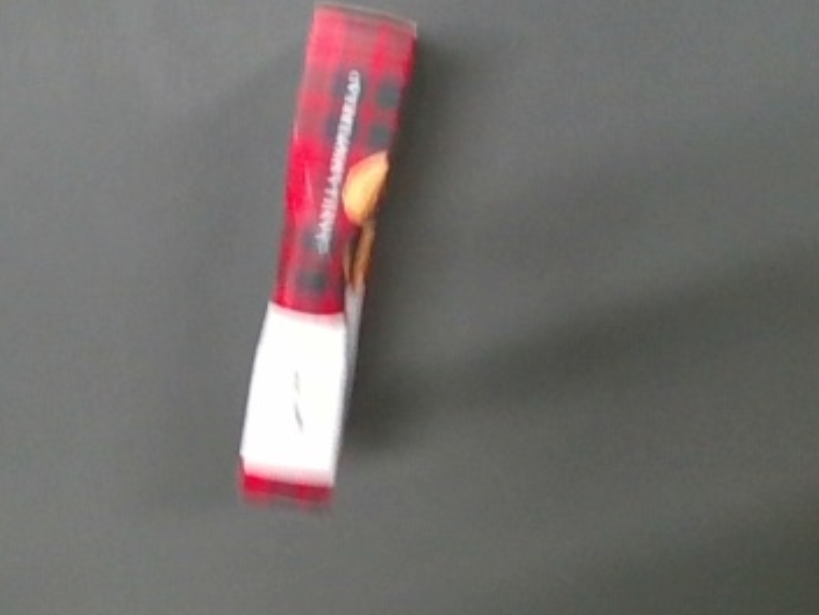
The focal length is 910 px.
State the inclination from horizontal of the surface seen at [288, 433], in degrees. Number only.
3

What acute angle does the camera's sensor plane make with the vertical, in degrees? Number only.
75

